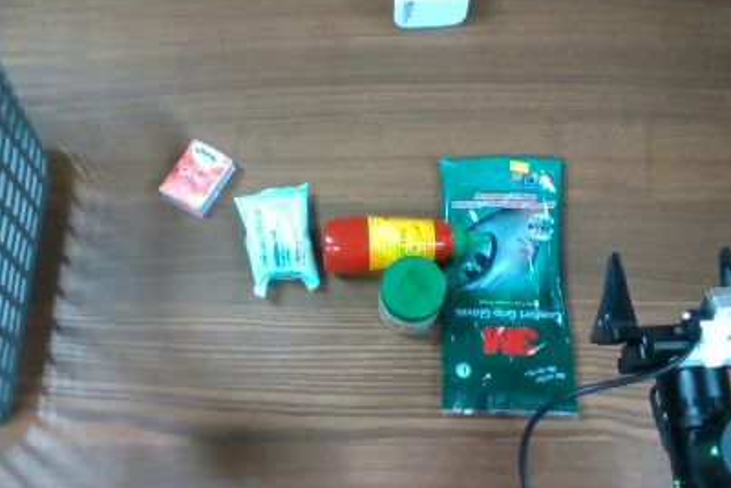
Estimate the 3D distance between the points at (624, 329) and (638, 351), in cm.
2.1
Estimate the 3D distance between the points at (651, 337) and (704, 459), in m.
0.106
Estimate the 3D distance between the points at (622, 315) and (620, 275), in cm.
4.4
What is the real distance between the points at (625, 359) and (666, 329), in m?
0.047
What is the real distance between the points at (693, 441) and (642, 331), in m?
0.094
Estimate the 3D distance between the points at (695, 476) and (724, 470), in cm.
6.1
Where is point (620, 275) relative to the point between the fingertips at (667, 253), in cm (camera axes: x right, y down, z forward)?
-5.0, 1.9, -2.4
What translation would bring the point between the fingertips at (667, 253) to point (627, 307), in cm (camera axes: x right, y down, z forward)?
-5.2, 4.5, -4.8
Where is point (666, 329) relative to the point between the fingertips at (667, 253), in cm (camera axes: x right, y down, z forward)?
-2.4, 6.2, -6.0
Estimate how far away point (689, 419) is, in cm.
66.5
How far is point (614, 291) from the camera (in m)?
0.704
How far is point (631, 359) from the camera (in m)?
0.696
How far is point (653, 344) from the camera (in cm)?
67.6
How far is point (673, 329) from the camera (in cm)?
68.0
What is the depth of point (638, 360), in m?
0.693
